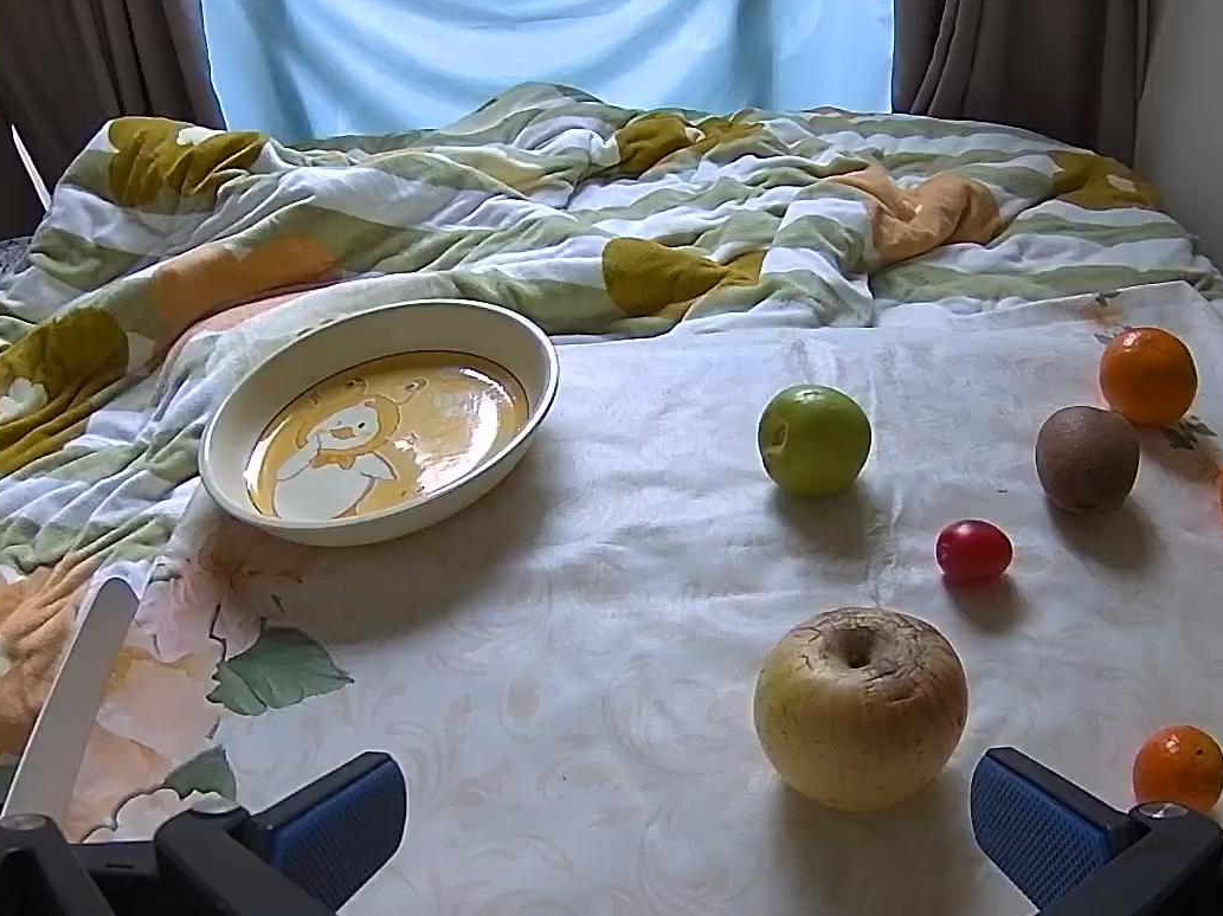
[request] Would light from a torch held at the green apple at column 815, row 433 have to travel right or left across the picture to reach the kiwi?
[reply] Right
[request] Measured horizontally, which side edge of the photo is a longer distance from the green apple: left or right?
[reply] Left
